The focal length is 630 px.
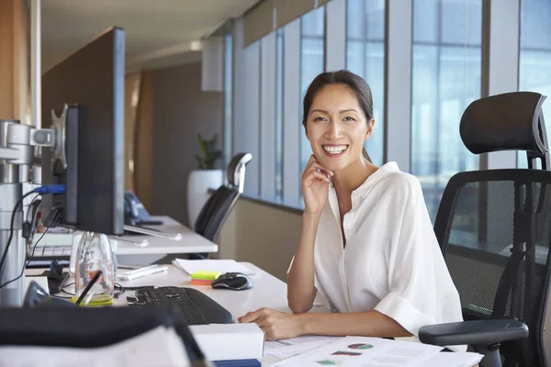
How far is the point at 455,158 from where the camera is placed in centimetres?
331

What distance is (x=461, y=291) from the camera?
1802mm

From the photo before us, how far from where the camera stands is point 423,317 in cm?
148

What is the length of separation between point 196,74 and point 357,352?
32.0ft

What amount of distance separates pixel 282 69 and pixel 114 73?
17.4ft

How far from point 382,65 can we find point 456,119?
103 cm

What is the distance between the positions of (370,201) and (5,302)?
92 cm

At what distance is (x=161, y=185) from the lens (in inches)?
455

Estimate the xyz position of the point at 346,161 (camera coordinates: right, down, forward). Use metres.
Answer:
(0.20, -0.06, 1.76)

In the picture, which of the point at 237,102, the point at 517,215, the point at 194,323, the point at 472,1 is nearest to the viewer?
the point at 194,323

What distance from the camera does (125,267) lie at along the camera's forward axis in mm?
2443

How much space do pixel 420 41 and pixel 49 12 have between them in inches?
217

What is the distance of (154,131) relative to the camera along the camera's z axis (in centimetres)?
1166

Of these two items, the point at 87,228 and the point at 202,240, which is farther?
the point at 202,240

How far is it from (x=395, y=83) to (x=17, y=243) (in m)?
3.19

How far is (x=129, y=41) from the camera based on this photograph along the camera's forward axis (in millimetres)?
9562

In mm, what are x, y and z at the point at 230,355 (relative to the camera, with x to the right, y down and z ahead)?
(-82, 311, 1138)

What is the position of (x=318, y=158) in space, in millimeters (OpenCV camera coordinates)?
(123, -73, 1818)

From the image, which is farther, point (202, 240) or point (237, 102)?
point (237, 102)

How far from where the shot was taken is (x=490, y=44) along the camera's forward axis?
9.63 feet

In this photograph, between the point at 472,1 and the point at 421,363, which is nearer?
the point at 421,363

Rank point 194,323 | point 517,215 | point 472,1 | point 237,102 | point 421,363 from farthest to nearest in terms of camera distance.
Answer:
point 237,102 > point 472,1 > point 517,215 > point 194,323 > point 421,363

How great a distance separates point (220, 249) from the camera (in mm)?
7902
